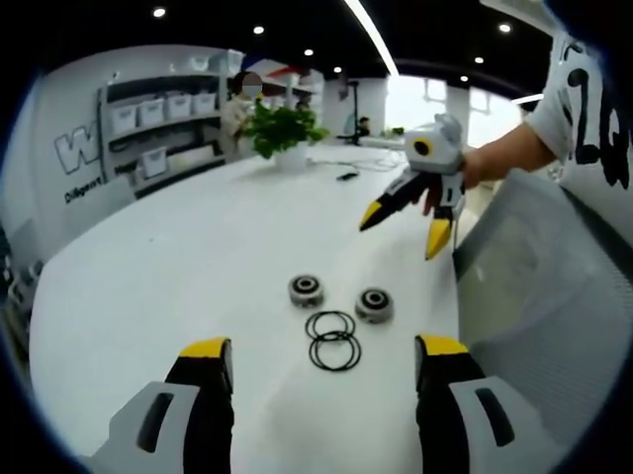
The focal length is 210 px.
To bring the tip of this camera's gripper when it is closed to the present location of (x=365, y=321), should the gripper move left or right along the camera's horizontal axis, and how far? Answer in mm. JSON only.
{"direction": "right", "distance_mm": 44}

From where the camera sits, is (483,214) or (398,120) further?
(398,120)

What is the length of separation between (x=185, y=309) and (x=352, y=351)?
20.7 centimetres

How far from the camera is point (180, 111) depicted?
4.791 feet

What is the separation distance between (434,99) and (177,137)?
5.061 meters

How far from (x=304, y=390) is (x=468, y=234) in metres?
0.340

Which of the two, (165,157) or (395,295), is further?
(165,157)

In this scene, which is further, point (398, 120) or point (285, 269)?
point (398, 120)

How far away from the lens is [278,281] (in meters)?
0.269

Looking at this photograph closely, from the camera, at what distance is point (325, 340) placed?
0.192m

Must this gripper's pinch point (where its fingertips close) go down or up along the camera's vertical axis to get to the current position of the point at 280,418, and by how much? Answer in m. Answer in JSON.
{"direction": "down", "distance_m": 0.082}

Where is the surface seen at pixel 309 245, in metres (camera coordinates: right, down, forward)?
(-0.020, 0.004, 0.344)

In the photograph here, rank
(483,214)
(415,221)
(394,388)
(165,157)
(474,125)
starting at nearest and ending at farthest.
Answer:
(394,388), (483,214), (415,221), (165,157), (474,125)

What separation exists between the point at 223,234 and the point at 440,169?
39.1cm

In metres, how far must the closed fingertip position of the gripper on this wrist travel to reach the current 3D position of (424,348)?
0.056

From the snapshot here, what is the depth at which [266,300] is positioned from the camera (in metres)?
0.240

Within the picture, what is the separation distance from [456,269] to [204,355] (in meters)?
0.371

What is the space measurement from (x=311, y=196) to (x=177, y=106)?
2066mm

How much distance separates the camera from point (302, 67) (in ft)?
10.573

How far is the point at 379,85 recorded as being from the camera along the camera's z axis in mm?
3822

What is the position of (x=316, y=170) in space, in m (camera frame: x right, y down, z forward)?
(-0.023, -0.304, 0.841)

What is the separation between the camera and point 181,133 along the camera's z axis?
6.507 feet

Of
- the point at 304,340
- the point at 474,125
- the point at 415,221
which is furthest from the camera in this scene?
the point at 474,125

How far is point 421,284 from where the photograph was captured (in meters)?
0.256

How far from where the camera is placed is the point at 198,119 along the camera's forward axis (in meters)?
1.794

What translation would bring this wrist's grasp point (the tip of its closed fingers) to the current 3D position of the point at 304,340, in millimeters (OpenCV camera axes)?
(-21, 38, 78)

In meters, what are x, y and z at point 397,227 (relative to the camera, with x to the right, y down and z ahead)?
(0.149, -0.031, 0.396)
